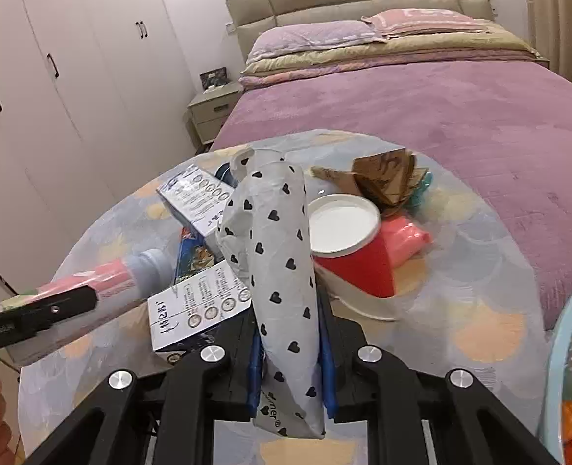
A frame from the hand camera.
Find which of the surface at (191, 449) and the surface at (547, 275) lies farther from the camera.
Answer: The surface at (547, 275).
how about the surface at (68, 60), is it farther than 600 mm from the camera
True or false?
Answer: True.
Order the surface at (393, 251) and the surface at (206, 208) by distance to the camera: which is closest?
Answer: The surface at (393, 251).
Distance of the surface at (420, 212) from the lens? [mm]
Answer: ~258 mm.
Estimate depth: the surface at (276, 288). [mm]
Answer: ~97 mm.
Estimate the real-world distance between the surface at (191, 449) and the surface at (393, 251). [mm]
Answer: ~200 mm.
